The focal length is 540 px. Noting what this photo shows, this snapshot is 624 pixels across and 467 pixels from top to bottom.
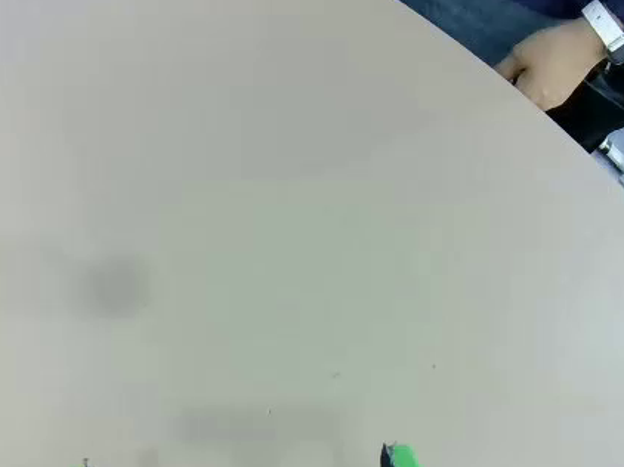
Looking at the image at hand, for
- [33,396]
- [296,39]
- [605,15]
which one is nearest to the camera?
[33,396]

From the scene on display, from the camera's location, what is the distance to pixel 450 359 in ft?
0.915

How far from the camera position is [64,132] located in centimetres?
25.4

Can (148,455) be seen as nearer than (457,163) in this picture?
Yes

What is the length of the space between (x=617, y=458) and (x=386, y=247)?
0.712 feet

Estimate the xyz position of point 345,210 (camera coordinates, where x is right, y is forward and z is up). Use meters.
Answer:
(0.018, 0.284, 0.012)

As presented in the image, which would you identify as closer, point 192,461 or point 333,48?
point 192,461

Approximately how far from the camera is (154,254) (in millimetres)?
251

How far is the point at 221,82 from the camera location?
285 mm

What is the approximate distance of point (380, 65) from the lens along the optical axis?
31.6 cm

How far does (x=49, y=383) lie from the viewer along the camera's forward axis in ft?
0.726

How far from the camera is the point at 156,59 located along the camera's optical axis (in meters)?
0.278

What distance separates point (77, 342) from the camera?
0.755 ft

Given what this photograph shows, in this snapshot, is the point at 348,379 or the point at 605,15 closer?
the point at 348,379

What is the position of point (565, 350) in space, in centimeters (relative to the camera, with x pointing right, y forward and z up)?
(15.9, 30.2, -6.9)

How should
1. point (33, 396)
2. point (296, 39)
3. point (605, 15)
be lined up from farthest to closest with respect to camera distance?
point (605, 15)
point (296, 39)
point (33, 396)

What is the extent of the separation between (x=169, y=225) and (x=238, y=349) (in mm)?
70

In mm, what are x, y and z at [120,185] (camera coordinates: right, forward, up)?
(-95, 255, 25)

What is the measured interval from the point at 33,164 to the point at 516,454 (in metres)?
0.309

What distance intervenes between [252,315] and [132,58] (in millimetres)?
156

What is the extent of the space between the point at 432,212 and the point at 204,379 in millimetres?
154

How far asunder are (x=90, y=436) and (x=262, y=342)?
0.310ft

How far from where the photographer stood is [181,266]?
25.3 cm
